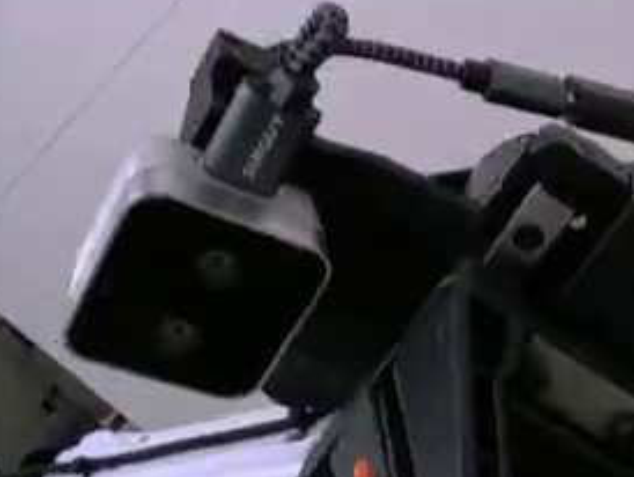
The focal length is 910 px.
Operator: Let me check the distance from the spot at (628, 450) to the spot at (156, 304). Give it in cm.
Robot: 9.1cm
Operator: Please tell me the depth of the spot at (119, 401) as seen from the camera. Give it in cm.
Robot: 94.3cm
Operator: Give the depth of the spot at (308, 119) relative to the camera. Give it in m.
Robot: 0.173m
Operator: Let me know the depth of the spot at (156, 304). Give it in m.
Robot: 0.175m
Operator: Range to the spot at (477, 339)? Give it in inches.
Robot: 6.2in
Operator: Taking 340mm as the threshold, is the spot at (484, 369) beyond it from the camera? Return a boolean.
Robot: False
